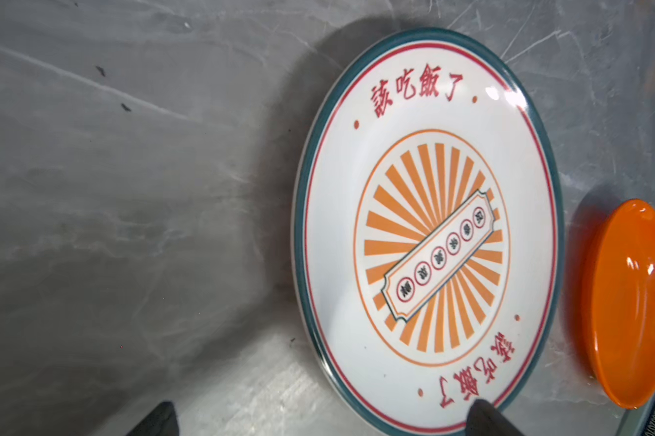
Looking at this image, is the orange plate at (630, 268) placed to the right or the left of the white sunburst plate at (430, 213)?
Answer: right
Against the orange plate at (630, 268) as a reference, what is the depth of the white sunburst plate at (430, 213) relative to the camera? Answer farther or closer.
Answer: closer
